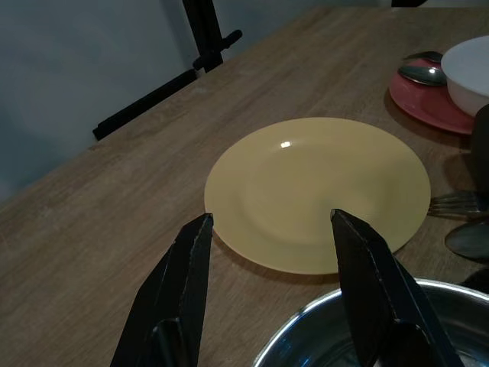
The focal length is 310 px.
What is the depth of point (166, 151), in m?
0.420
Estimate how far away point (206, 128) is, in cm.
44.2
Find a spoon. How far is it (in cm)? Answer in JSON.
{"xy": [467, 240], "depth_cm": 24.6}
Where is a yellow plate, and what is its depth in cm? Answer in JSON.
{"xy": [273, 186], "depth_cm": 32.9}
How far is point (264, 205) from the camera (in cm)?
31.3
